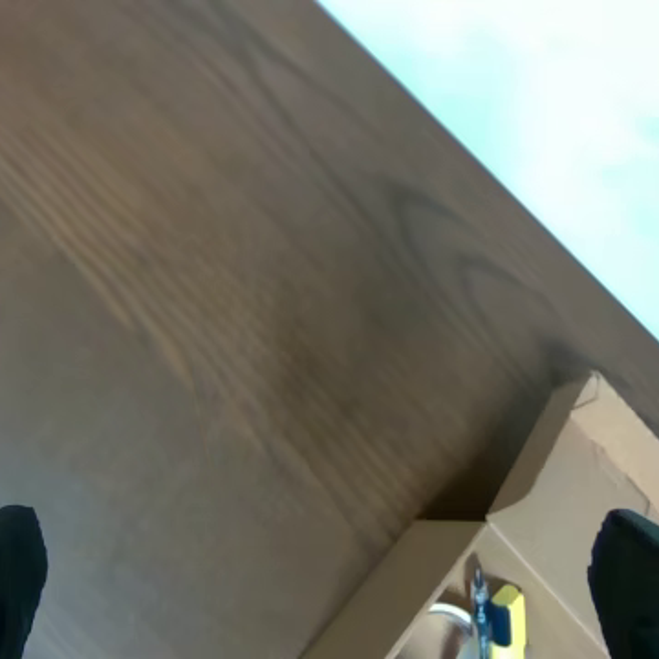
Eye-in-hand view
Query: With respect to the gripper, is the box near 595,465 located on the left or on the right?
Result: Right, no doubt.
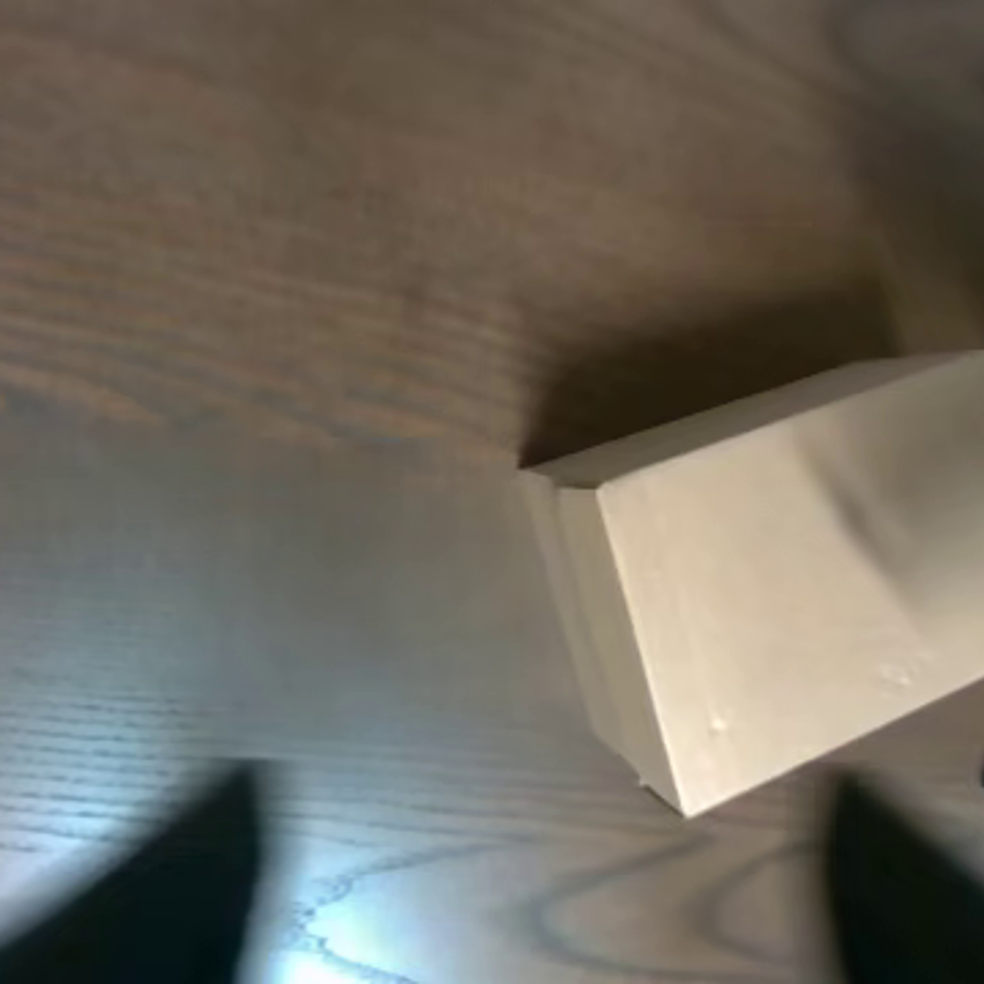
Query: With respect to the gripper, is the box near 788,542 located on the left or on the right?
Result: Right, no doubt.
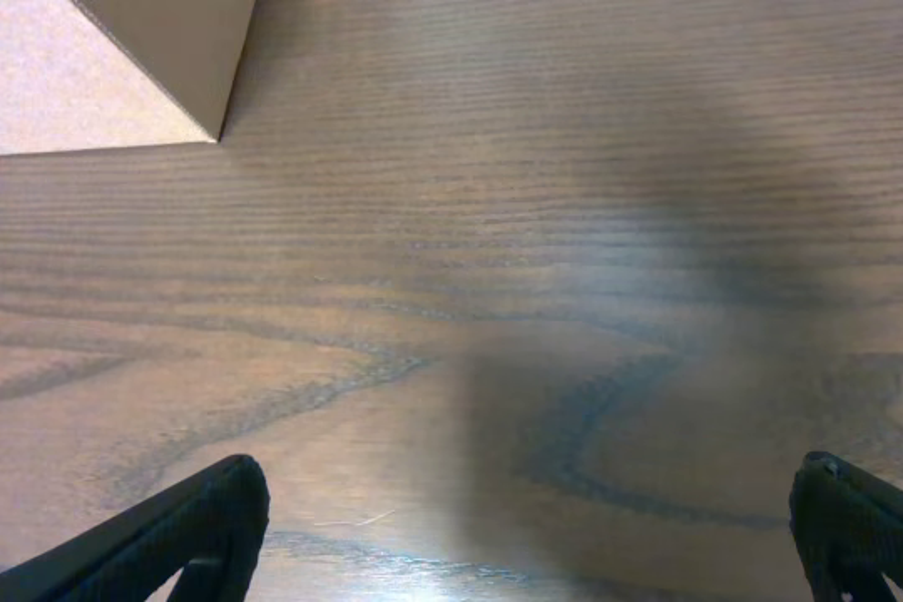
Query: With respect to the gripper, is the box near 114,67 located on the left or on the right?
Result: Left, no doubt.
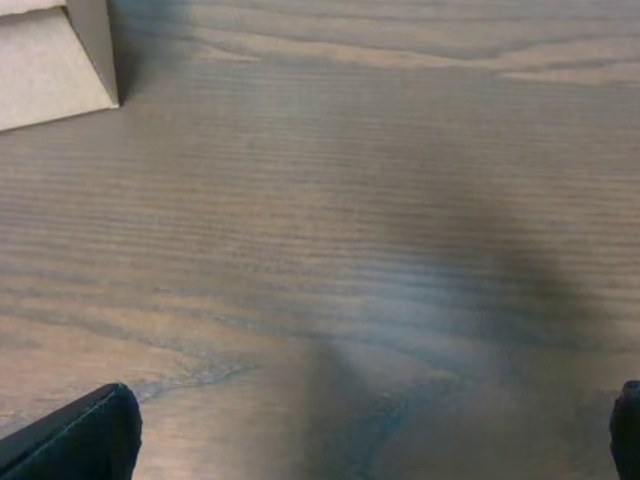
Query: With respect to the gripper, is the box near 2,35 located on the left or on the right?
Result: Left, no doubt.
